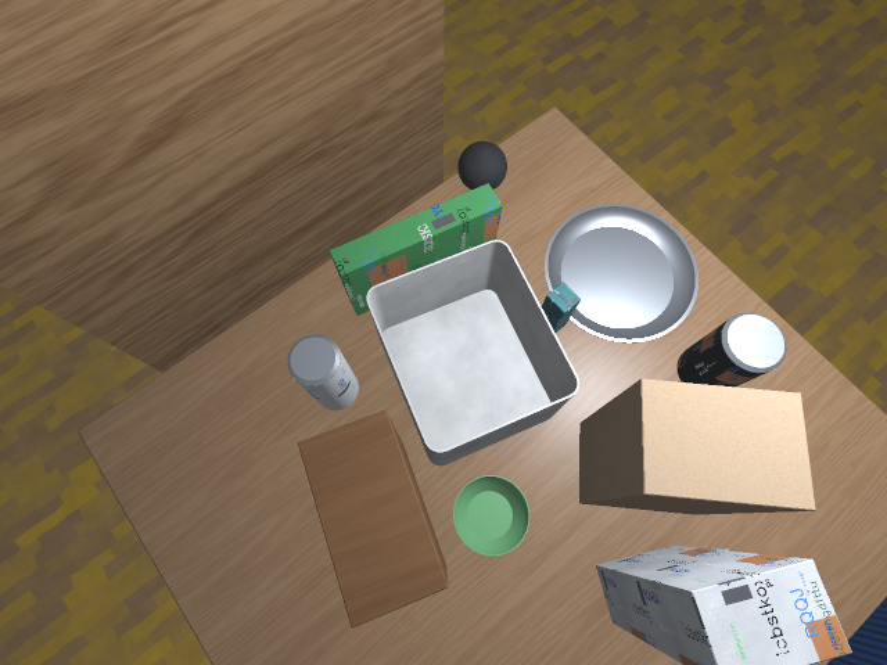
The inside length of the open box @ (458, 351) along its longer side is 182 mm.
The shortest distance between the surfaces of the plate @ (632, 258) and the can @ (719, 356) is 28 mm.
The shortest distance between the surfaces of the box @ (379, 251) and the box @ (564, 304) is 104 mm.
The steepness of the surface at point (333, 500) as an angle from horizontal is 0°.
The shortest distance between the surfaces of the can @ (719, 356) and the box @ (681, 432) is 48 mm.
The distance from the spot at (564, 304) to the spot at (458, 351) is 148 mm.
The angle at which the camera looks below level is 71°.
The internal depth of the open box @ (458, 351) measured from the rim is 128 mm.
